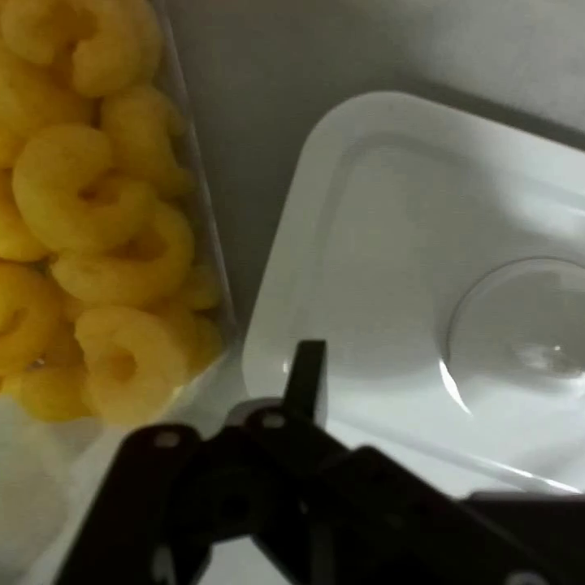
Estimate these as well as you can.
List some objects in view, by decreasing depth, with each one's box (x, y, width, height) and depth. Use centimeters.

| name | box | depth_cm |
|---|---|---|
| yellow puffed snack | [3, 365, 88, 57] | 17.9 |
| yellow puffed snack | [120, 0, 43, 83] | 17.4 |
| yellow puffed snack | [51, 202, 143, 104] | 16.8 |
| yellow puffed snack | [101, 85, 93, 114] | 16.7 |
| yellow puffed snack | [76, 306, 112, 119] | 16.3 |
| yellow puffed snack | [72, 0, 70, 98] | 16.0 |
| yellow puffed snack | [13, 125, 143, 128] | 15.2 |

